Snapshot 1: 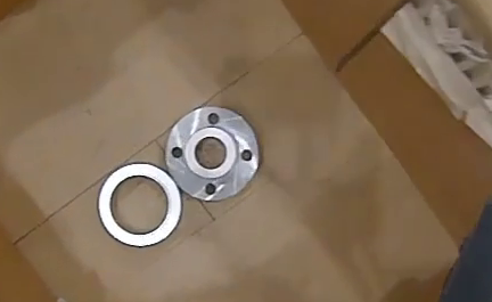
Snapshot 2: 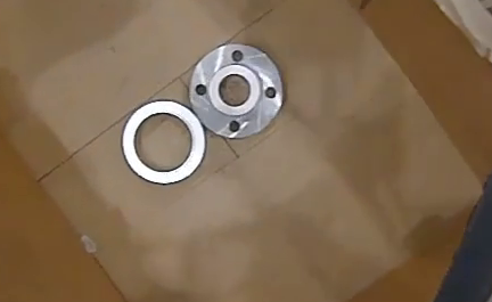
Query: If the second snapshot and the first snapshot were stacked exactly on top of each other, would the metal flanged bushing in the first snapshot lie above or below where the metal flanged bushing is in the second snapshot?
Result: below
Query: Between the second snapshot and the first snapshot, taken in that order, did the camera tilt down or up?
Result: up
